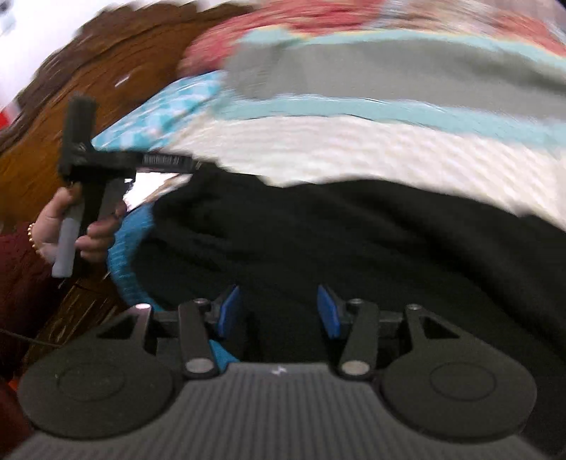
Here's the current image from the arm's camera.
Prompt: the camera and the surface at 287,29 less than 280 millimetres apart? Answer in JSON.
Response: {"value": false}

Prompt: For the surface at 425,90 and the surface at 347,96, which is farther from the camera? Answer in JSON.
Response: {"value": "surface at 347,96"}

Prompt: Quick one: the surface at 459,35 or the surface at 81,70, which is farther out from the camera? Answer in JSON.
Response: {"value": "surface at 81,70"}

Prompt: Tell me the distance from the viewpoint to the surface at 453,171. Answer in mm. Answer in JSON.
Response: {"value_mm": 240}

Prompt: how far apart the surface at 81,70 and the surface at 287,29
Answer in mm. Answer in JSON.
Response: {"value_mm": 716}

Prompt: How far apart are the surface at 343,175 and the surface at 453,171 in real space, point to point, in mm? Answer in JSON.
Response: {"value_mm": 130}

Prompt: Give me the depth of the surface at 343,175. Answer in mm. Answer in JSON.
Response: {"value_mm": 294}

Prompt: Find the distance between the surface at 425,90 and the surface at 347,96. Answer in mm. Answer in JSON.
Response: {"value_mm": 153}

